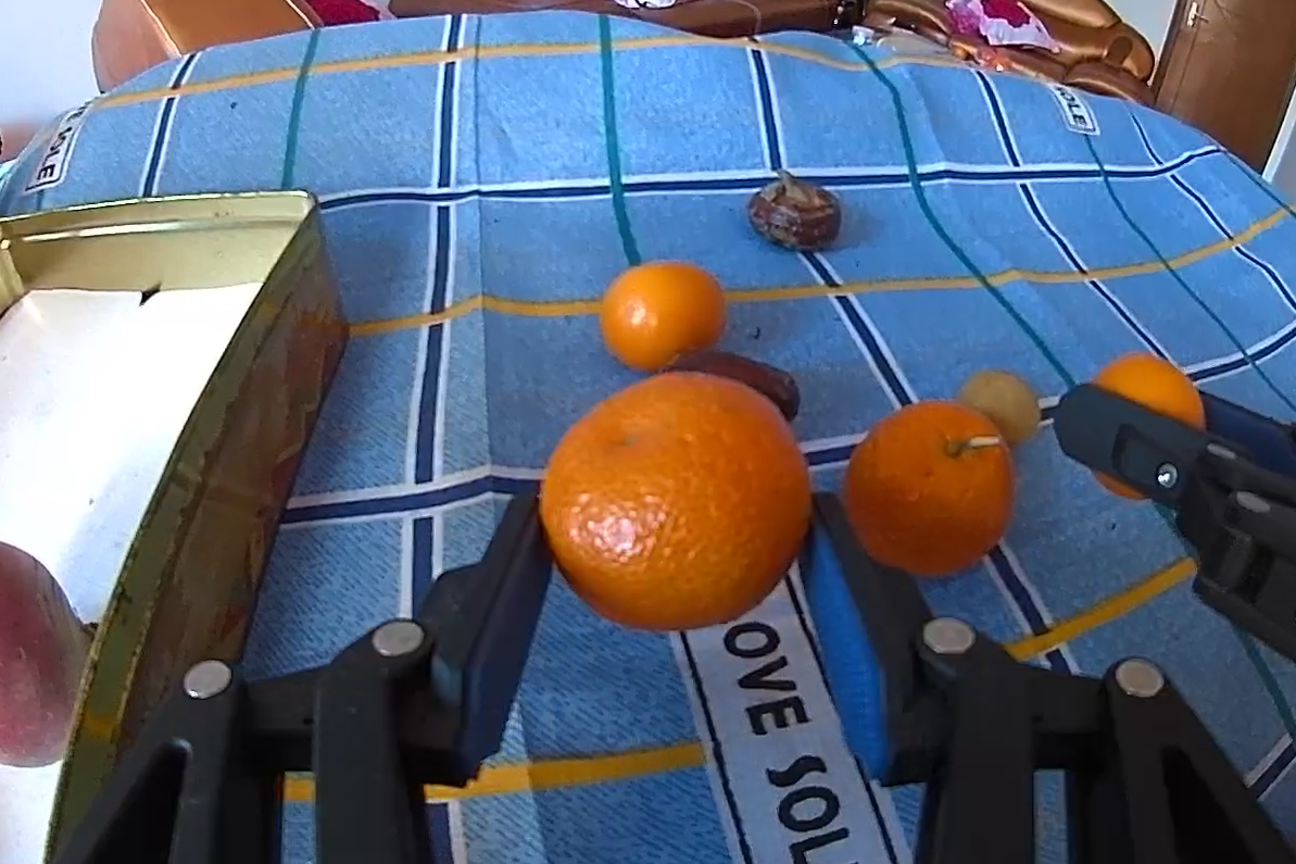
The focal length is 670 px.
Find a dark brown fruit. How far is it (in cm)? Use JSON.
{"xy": [792, 210], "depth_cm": 27.2}
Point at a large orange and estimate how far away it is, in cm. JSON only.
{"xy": [678, 500], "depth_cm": 9.8}
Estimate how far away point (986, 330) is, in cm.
25.0
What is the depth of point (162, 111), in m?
0.250
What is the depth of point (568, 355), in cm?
21.3
